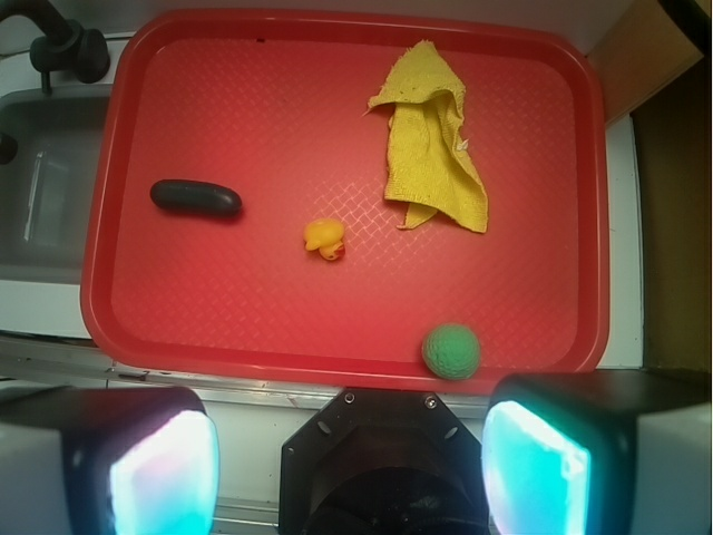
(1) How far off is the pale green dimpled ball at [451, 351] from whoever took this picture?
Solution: about 0.264 m
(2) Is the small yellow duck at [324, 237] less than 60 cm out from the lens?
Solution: yes
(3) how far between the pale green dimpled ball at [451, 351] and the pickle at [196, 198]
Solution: about 0.225 m
